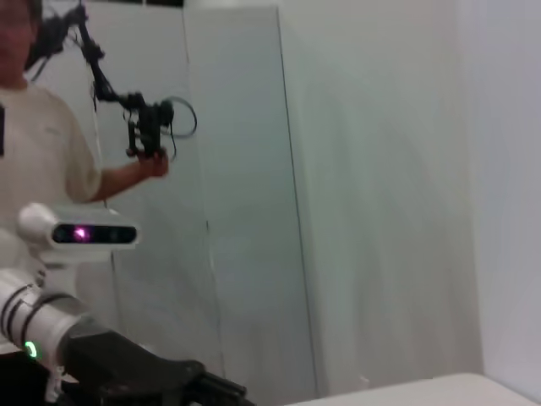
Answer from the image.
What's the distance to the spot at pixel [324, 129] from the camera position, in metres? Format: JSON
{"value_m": 1.411}
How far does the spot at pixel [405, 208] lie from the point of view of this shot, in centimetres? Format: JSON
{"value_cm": 109.7}
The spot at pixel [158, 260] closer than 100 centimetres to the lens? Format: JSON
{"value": false}
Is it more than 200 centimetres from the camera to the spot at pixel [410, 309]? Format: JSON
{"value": false}
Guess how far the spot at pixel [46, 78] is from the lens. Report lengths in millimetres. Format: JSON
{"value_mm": 1466}
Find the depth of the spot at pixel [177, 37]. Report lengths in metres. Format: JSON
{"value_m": 1.647}
